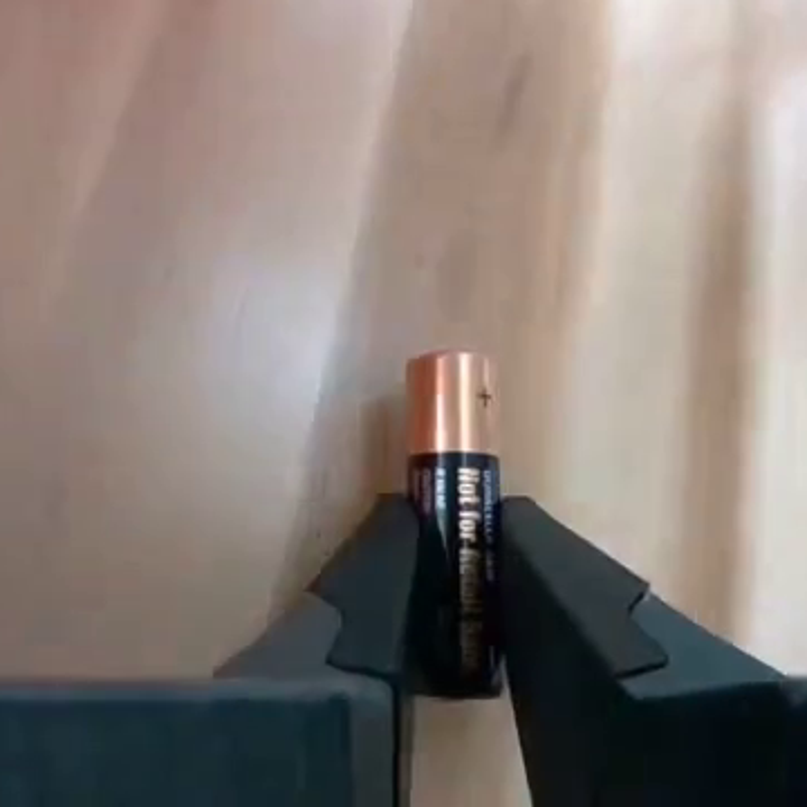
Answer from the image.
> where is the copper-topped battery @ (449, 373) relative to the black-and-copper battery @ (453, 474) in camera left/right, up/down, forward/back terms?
left: 0.000 m; up: 0.013 m; forward: 0.004 m
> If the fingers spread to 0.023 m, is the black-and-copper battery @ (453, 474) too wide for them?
nope
